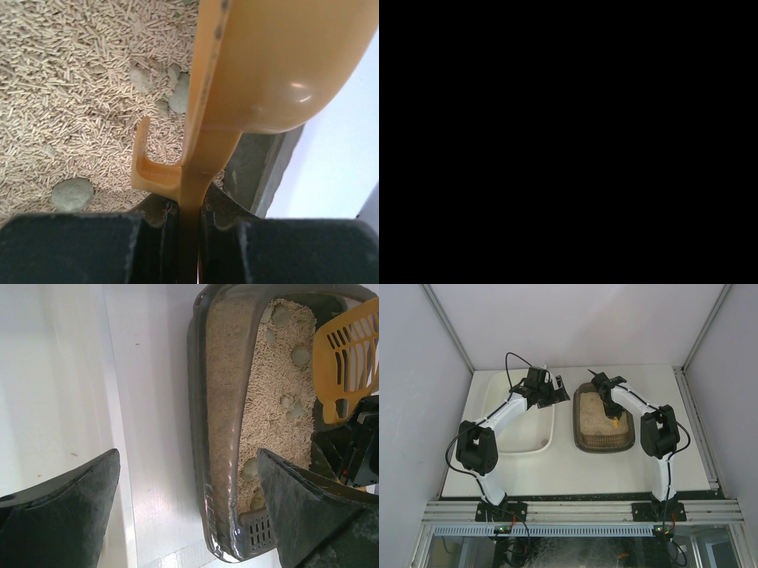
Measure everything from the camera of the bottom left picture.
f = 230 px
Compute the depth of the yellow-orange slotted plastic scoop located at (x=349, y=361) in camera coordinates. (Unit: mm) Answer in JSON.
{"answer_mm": 271}
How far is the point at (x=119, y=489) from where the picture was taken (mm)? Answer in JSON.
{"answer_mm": 182}
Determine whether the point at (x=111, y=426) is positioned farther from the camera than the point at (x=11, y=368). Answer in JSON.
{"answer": false}
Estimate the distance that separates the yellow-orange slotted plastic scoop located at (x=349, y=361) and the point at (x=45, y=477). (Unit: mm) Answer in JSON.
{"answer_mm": 364}
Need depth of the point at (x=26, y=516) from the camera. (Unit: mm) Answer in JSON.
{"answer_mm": 65}
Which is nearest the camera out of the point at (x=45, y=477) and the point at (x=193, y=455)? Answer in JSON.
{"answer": "point at (x=45, y=477)"}
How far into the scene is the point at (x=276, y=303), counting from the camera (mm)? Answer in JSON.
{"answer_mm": 306}
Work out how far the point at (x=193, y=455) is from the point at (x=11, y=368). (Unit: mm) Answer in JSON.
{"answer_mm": 217}
